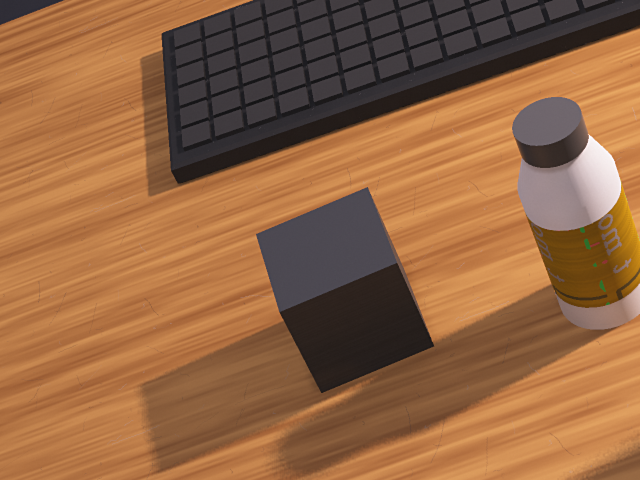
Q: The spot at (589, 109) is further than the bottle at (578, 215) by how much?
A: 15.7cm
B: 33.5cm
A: A
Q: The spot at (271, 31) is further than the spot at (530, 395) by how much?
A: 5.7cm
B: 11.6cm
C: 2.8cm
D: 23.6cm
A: D
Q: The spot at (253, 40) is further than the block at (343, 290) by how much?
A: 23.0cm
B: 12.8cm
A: A
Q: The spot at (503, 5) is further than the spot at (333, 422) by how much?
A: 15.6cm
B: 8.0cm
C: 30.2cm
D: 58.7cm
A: A
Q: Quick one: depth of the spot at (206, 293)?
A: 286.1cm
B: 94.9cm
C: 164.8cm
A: B
